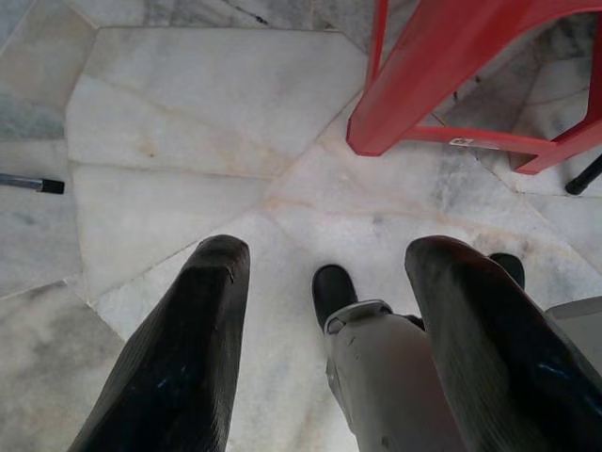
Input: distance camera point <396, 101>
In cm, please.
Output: About 44.0 cm from the camera.
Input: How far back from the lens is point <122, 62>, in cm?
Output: The depth is 65.7 cm.
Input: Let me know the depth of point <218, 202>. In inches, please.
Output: Point <218, 202> sits about 25.6 in away.
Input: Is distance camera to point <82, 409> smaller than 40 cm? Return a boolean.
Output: false
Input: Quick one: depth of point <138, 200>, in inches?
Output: That's 25.5 in.
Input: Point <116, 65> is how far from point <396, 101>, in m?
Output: It's about 0.502 m.
